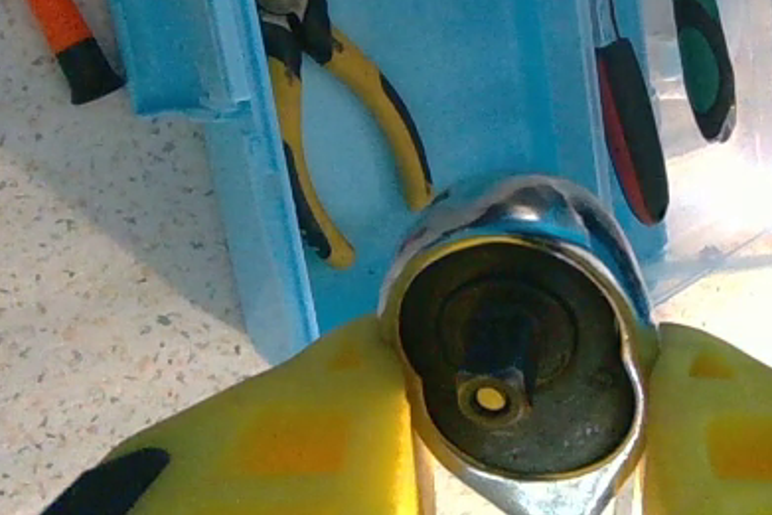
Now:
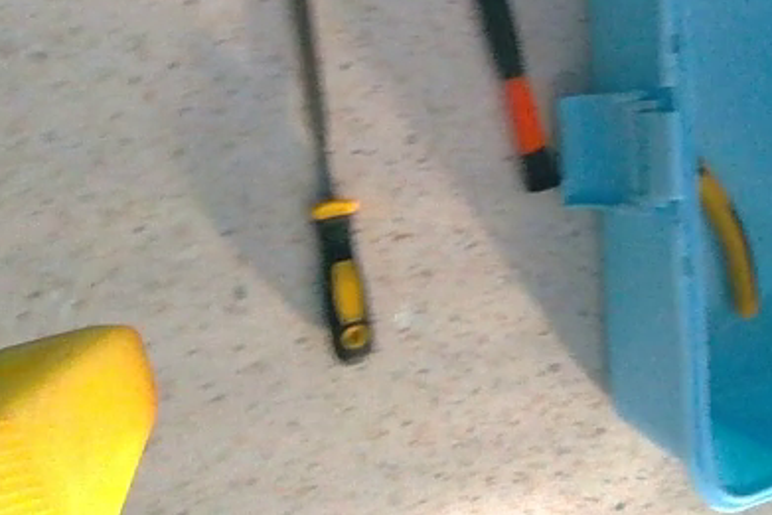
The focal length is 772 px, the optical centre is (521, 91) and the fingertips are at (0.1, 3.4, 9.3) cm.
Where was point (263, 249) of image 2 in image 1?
out of view
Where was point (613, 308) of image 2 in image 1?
[231, 235]
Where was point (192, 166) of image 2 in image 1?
out of view
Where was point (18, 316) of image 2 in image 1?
out of view
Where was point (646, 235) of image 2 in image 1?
[227, 147]
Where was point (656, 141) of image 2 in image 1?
[210, 19]
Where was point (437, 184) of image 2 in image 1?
out of view
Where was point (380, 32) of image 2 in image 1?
out of view
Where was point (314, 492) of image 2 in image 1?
out of view
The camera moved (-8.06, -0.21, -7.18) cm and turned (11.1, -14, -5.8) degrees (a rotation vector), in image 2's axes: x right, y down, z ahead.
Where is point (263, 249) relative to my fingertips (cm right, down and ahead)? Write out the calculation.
Match in image 1: out of view, so can't triangulate
Depth by eye ≈ 28.2 cm
Right of the camera = (x - centre x) * depth / focal length = (263 - 521) * 28.2 / 772 = -9.4 cm
Down from the camera = (y - centre y) * depth / focal length = (249 - 91) * 28.2 / 772 = 5.8 cm
From the fingertips = (right, down, depth) - fingertips = (-9.4, 5.8, 28.2) - (0.1, 3.4, 9.3) = (-9.5, 2.4, 18.9) cm
If I closed now, would that point be between the fingertips? no
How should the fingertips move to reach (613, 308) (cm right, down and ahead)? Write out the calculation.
Match in image 1: (231, 235)
Lens distortion: small
Without the rotation = (231, 235) rotated by (-11.1, 14, 5.8) degrees = (403, 363)
Shift in x = 403 - 613 = -210 px
Pixels from centre = 403 - 521 = -118 px
Depth = (focal length * move right - pixels from centre * move ahead) / shift = (772 * (-8.06) - (-118) * (-7.18)) / (-210) = (-6222.32 - 847.24) / (-210) = -7069.56 / (-210) = 33.7 cm
Right of the camera = (x - centre x) * depth / focal length = (613 - 521) * 33.7 / 772 = 4.0 cm
Down from the camera = (y - centre y) * depth / focal length = (308 - 91) * 33.7 / 772 = 9.5 cm
From the fingertips = (right, down, depth) - fingertips = (4.0, 9.5, 33.7) - (0.1, 3.4, 9.3) = (3.9, 6.1, 24.4) cm
If I closed now, would that point be between the fingertips? no
